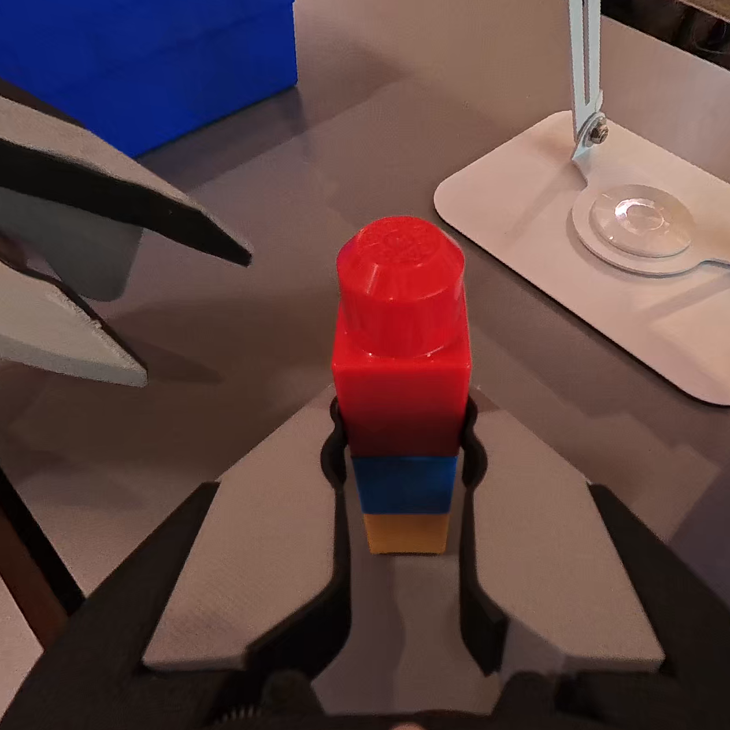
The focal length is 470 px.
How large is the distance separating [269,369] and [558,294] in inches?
6.55

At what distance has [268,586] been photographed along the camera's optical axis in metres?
0.07

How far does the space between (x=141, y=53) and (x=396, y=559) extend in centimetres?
32.4

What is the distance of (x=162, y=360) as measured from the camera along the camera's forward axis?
25.6 centimetres

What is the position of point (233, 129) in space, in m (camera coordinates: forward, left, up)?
(0.374, 0.091, 0.163)

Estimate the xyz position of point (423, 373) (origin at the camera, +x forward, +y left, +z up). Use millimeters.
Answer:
(104, -14, -3)

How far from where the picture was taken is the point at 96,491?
21.5 centimetres

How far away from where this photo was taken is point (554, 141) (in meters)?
0.35

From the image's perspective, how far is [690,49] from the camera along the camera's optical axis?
196.4cm

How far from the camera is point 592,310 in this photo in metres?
0.26

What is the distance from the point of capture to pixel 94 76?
1.010 ft

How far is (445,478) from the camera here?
0.14 metres

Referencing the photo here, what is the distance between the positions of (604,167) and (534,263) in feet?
0.34

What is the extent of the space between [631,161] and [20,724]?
0.40 m

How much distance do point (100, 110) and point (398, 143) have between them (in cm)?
18.6

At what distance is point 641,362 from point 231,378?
0.22 m

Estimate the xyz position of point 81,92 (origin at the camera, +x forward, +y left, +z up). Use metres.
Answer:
(0.310, 0.160, 0.150)

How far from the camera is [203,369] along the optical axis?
9.90 inches
